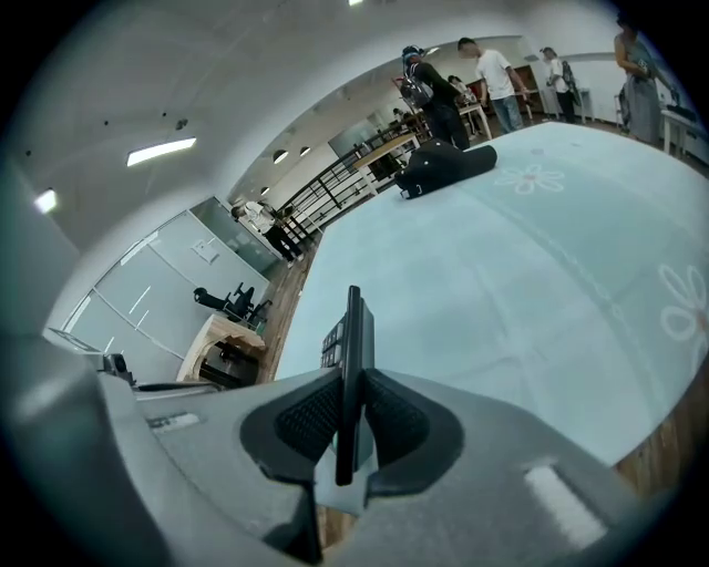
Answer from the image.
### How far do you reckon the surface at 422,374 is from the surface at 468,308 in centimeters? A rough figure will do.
9 cm

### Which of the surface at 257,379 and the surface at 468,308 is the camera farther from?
the surface at 257,379

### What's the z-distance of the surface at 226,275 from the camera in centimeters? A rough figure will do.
267 cm

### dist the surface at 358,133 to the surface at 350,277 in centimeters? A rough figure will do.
832 cm

